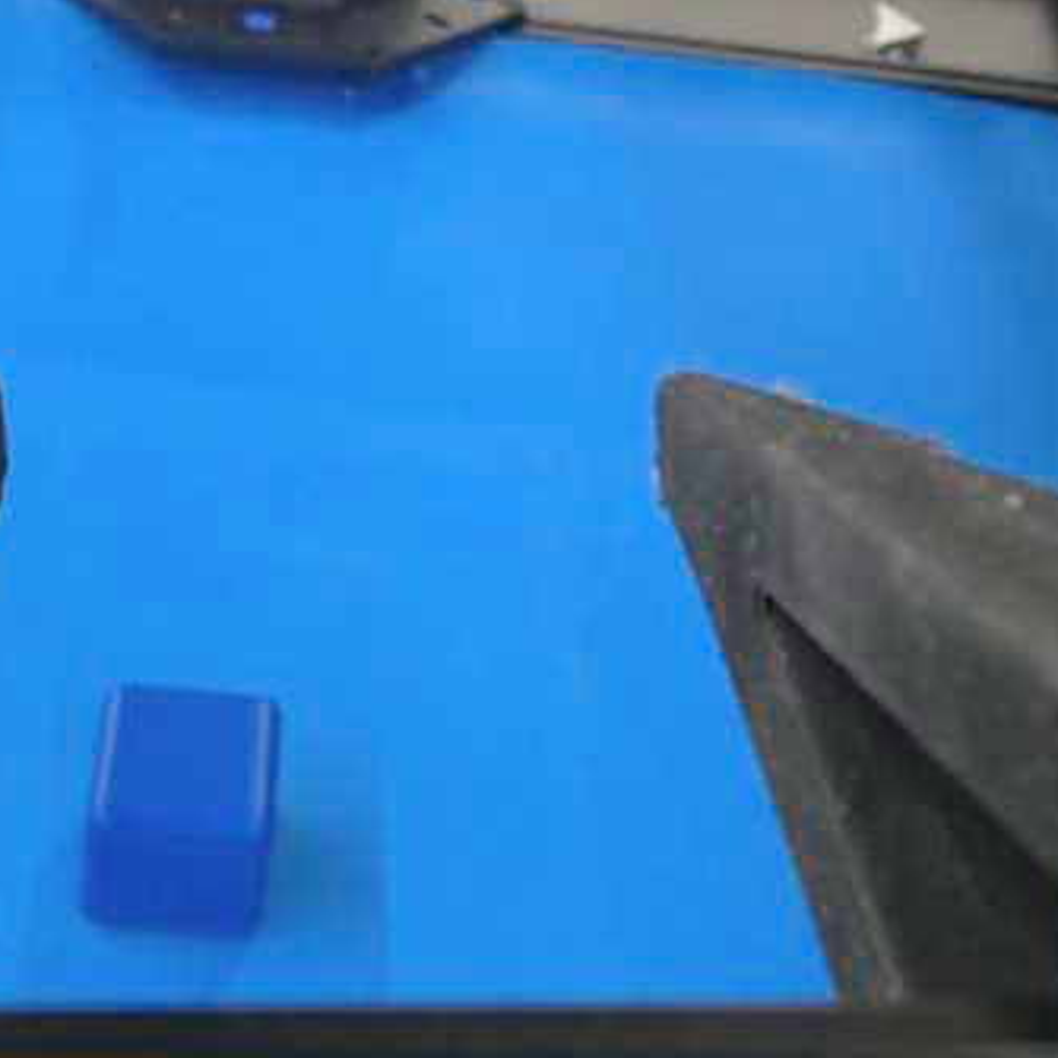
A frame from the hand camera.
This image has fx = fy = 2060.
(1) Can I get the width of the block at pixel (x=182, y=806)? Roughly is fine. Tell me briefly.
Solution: Measured across, the block at pixel (x=182, y=806) comes to 0.04 m.
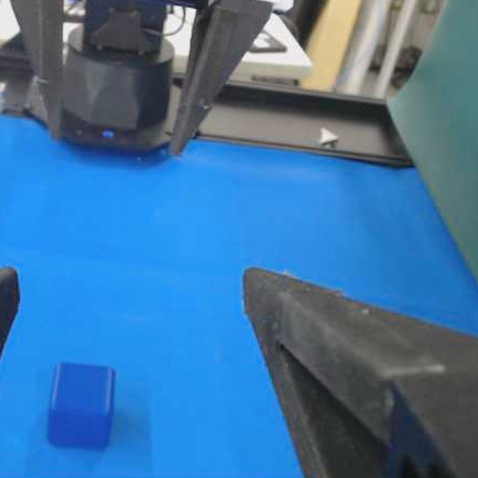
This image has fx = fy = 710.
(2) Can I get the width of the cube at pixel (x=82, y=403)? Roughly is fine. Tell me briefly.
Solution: Measured across, the cube at pixel (x=82, y=403) comes to 0.04 m.
